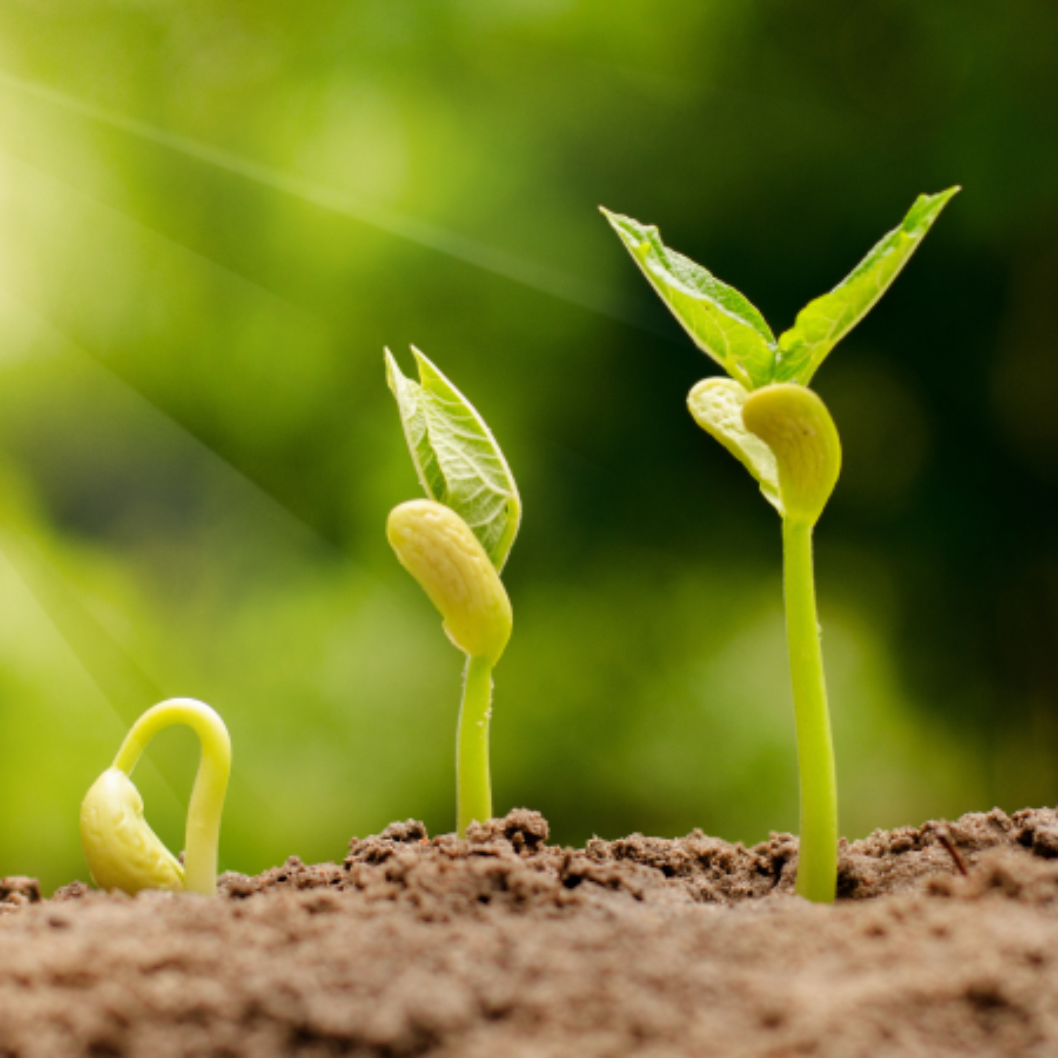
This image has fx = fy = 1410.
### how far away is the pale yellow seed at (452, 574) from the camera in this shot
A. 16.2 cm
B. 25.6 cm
A

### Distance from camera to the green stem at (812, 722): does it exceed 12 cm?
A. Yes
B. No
A

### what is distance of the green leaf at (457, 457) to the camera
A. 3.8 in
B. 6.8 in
B

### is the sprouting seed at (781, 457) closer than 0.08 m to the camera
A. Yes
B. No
B

